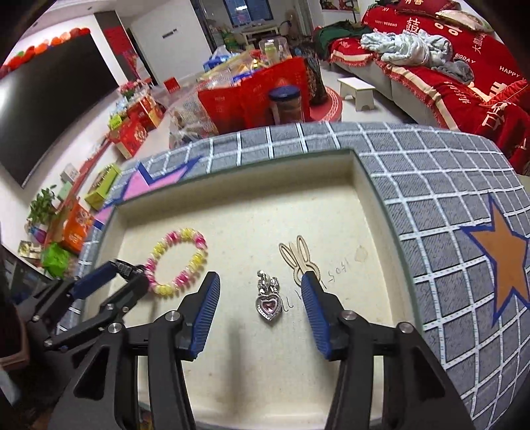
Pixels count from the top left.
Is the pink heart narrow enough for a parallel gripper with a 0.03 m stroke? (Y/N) Y.
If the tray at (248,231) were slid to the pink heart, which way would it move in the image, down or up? down
